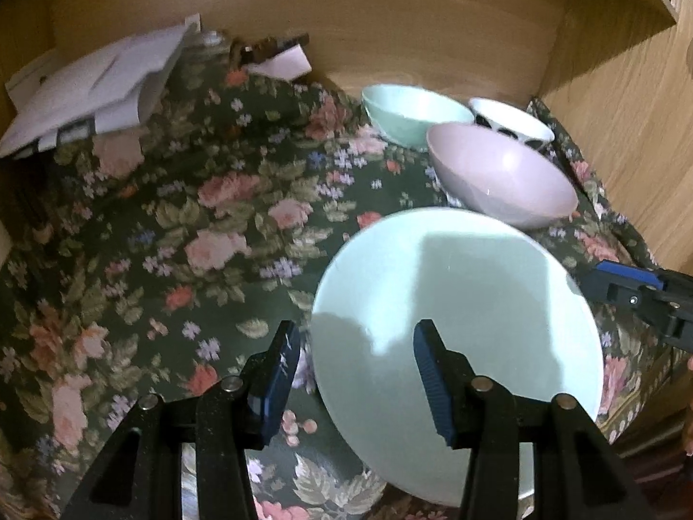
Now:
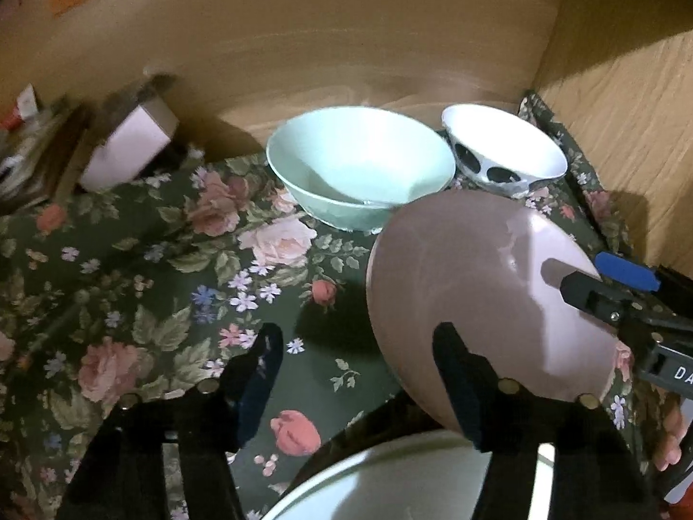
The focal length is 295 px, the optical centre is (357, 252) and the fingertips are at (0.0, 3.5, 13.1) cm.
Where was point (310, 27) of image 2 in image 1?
[391, 32]
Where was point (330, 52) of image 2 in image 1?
[401, 50]
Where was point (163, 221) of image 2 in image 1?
[298, 112]
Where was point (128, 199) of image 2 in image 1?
[284, 90]
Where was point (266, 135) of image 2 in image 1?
[353, 94]
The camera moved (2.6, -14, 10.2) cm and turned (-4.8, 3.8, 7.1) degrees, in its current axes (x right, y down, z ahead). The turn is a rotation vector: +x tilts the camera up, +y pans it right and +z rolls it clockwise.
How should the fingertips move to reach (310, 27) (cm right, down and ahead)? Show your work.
Match in image 1: (391, 32)
Lens distortion: too large to triangulate
Estimated depth ≈ 18.5 cm
Right of the camera ≈ -3.8 cm
Down from the camera ≈ -18.2 cm
Offset = (right, down, depth) - fingertips = (-3.8, -18.2, 18.5) - (0.0, 3.5, 13.1) = (-3.8, -21.7, 5.4) cm
Would closing now pinch that exact spot? no
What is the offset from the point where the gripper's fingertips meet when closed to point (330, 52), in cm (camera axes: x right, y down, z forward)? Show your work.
Match in image 1: (401, 50)
Lens distortion: too large to triangulate
Estimated depth ≈ 21.0 cm
Right of the camera ≈ -2.3 cm
Down from the camera ≈ -17.2 cm
Offset = (right, down, depth) - fingertips = (-2.3, -17.2, 21.0) - (0.0, 3.5, 13.1) = (-2.3, -20.7, 7.9) cm
Would closing now pinch that exact spot? no
